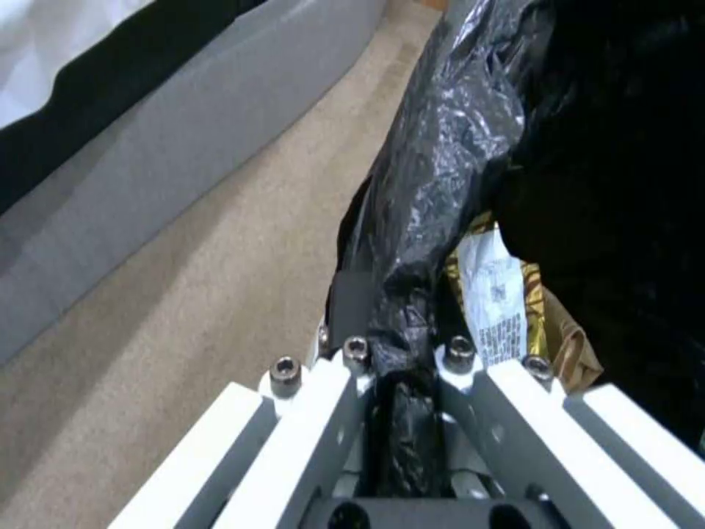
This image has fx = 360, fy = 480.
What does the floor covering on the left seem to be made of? It looks like beige carpet, made of some kind of textile fiber.
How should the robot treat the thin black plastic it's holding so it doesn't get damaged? Pull gently to avoid tearing
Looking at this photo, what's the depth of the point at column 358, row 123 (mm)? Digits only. 786
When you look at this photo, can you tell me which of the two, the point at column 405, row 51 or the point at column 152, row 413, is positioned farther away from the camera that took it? point at column 405, row 51
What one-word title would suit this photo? Trash
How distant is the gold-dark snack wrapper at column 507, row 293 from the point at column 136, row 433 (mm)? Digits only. 458
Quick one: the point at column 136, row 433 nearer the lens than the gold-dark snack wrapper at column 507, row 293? no
